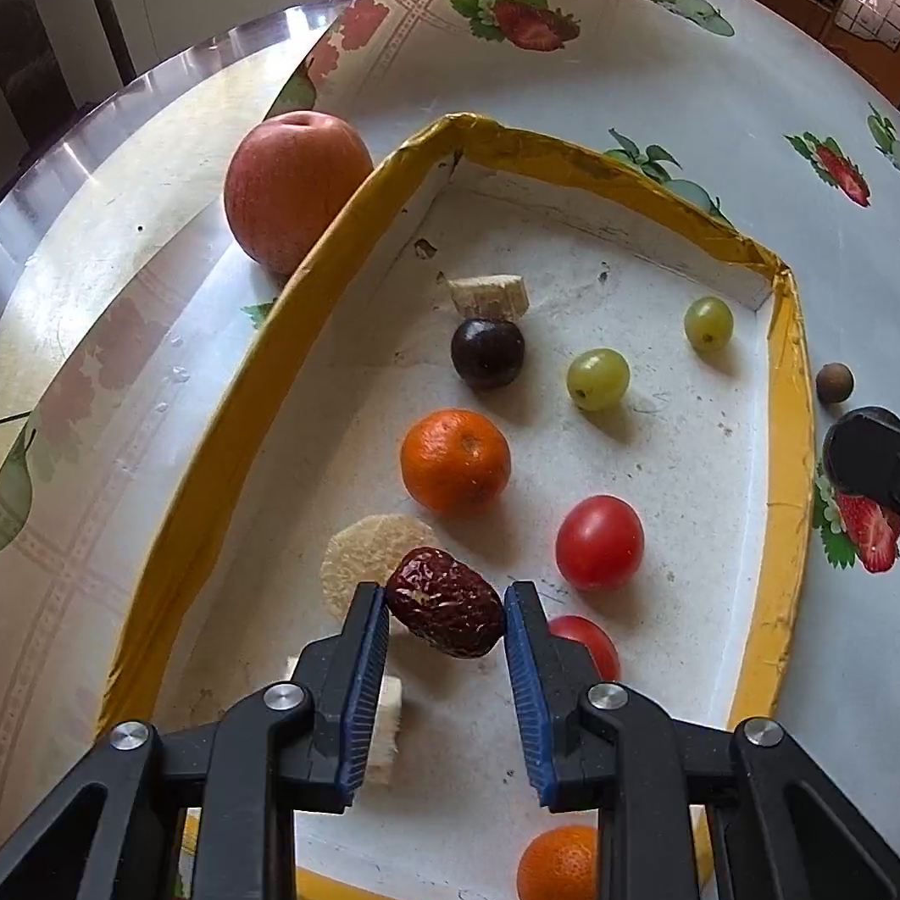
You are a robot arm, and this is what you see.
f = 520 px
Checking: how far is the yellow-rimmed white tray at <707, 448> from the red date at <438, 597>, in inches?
Between the yellow-rimmed white tray at <707, 448> and the red date at <438, 597>, the distance is 5.7 inches.

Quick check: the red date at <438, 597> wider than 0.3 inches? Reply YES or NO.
YES

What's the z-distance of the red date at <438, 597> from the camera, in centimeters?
Seen from the camera, the red date at <438, 597> lies at a depth of 11.7 centimeters.

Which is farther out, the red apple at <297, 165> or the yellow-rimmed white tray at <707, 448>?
In this photo, of the red apple at <297, 165> and the yellow-rimmed white tray at <707, 448>, the more distant one is the yellow-rimmed white tray.

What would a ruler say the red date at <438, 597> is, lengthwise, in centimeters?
The real-world length of the red date at <438, 597> comes to approximately 2.9 centimeters.

